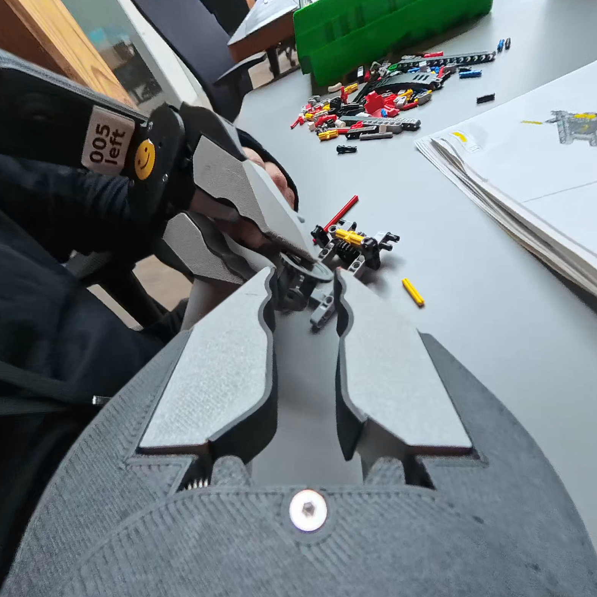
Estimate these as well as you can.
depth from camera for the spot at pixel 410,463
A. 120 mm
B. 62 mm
B
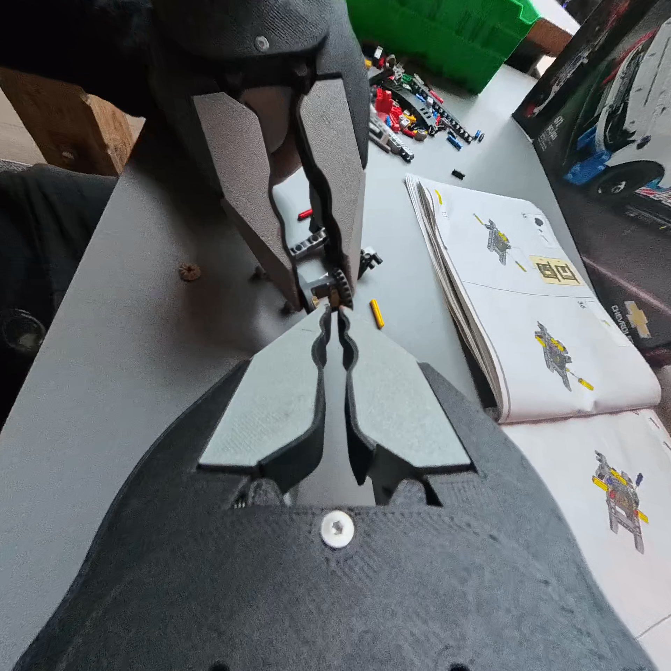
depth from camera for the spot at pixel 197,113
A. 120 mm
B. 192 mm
A
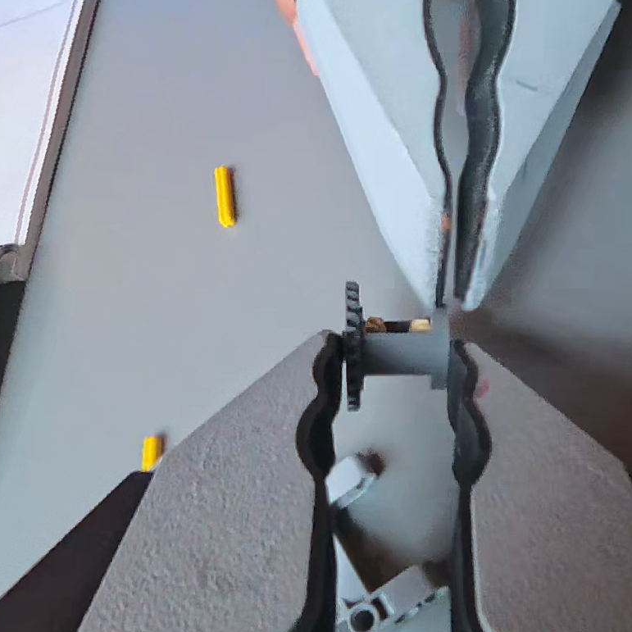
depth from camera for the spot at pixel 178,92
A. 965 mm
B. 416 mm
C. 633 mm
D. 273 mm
D
